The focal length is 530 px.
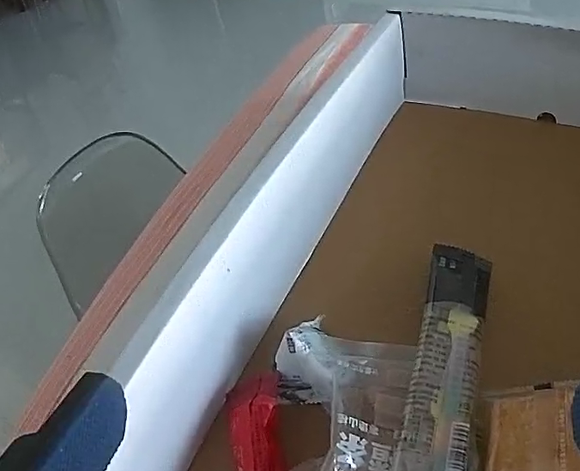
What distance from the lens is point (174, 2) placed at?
2.54 metres

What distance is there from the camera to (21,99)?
2.20 m

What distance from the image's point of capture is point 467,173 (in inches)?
14.98

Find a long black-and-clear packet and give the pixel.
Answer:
(442, 407)

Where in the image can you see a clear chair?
(105,193)

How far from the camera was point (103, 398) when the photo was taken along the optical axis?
0.10 m

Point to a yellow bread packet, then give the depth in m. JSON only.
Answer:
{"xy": [526, 467], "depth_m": 0.191}

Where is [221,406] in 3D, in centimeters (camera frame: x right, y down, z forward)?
(-3.9, 9.5, 28.5)

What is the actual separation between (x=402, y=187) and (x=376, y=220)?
38 mm

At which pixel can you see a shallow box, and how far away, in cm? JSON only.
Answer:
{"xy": [251, 235], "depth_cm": 29.1}

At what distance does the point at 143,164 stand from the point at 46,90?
71.90 inches

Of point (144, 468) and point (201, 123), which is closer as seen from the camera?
point (144, 468)

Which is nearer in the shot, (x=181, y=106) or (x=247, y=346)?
(x=247, y=346)

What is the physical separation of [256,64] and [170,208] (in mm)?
1541

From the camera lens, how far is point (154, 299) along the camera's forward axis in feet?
0.80

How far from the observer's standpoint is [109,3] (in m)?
2.82

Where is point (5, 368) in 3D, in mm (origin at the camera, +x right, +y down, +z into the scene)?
(-738, 339, 1192)

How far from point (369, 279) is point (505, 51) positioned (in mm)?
234

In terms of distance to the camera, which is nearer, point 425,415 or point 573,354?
point 425,415

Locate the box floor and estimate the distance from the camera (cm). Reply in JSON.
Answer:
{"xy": [553, 219], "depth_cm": 33.2}

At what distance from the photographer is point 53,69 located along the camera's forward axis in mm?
2327

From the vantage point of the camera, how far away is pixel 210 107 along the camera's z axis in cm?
171.3
